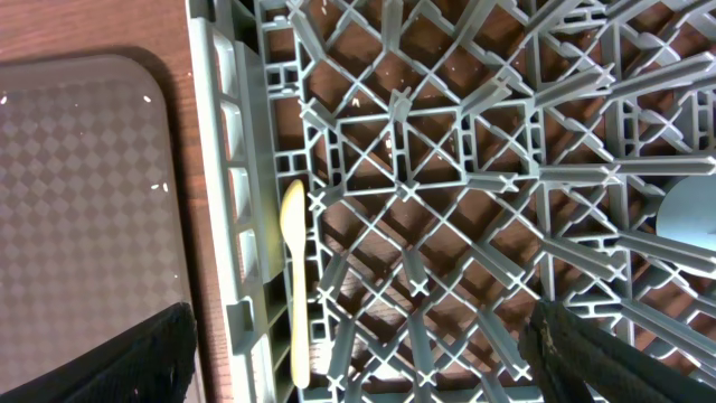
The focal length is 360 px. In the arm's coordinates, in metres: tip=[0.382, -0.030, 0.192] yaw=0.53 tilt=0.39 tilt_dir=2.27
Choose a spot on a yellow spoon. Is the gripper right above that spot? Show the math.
Yellow spoon: pixel (294, 203)
Going straight down, the gripper lands at: (373, 233)
Error right in the image: about -0.057 m
Error up in the image: about 0.025 m
Image right, in the arm's axes = (cos(yaw), sin(yaw)) = (cos(0.53), sin(0.53)) = (0.863, 0.506)
Image up, in the arm's axes = (-sin(yaw), cos(yaw)) = (-0.506, 0.863)
Move = error right * image right + error up * image up = -0.057 * (0.863, 0.506) + 0.025 * (-0.506, 0.863) = (-0.062, -0.007) m
Target = tip + move = (0.382, -0.030) + (-0.062, -0.007) = (0.320, -0.037) m
Distance to move = sqrt((-0.062)^2 + (-0.007)^2) = 0.062 m
Lined up (within 0.02 m)? 0.062 >= 0.02, so no
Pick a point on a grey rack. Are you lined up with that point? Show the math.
Grey rack: pixel (242, 82)
Going straight down, the gripper lands at: (373, 233)
Error right in the image: about -0.085 m
Error up in the image: about 0.106 m
Image right, in the arm's axes = (cos(yaw), sin(yaw)) = (cos(0.53), sin(0.53)) = (0.863, 0.506)
Image up, in the arm's axes = (-sin(yaw), cos(yaw)) = (-0.506, 0.863)
Move = error right * image right + error up * image up = -0.085 * (0.863, 0.506) + 0.106 * (-0.506, 0.863) = (-0.127, 0.048) m
Target = tip + move = (0.382, -0.030) + (-0.127, 0.048) = (0.255, 0.018) m
Distance to move = sqrt((-0.127)^2 + 0.048^2) = 0.136 m
Lined up (within 0.02 m)? 0.136 >= 0.02, so no
